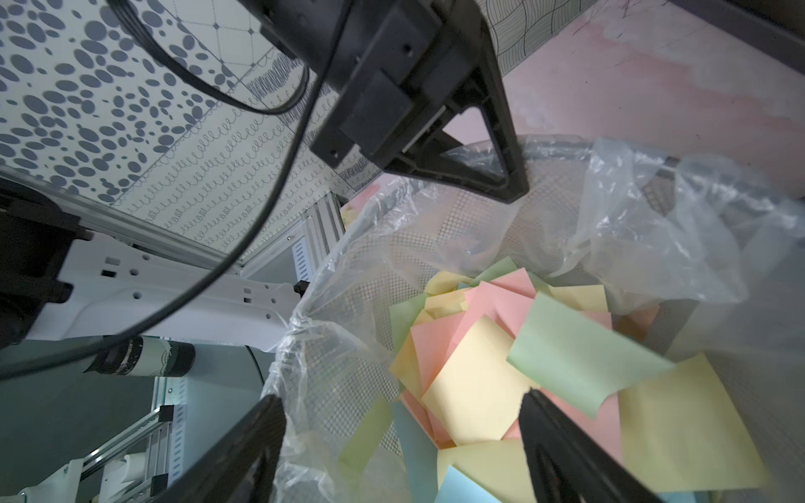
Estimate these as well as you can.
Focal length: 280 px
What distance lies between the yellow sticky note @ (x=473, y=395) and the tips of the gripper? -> 0.134 m
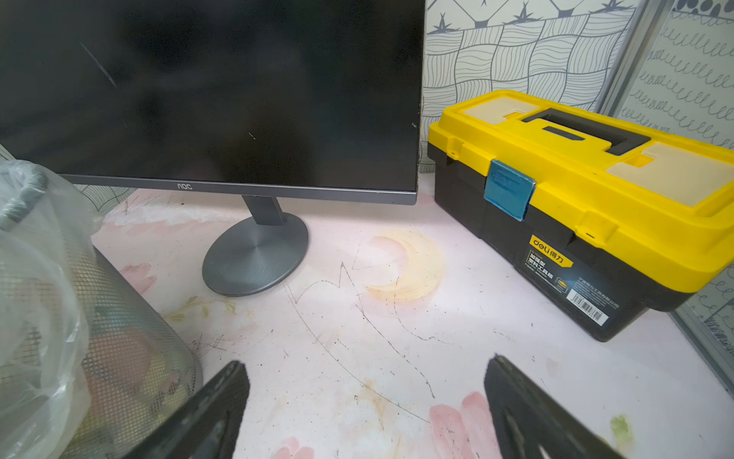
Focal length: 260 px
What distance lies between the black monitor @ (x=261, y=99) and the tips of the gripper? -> 0.247 m
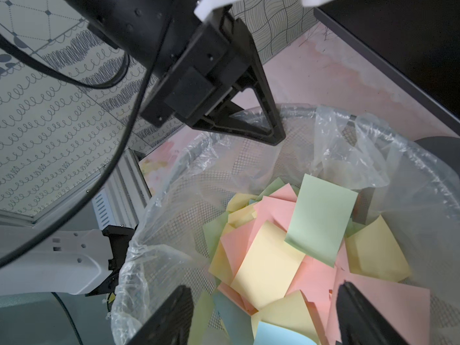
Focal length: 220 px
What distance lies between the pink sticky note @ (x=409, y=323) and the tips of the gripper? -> 0.149 m
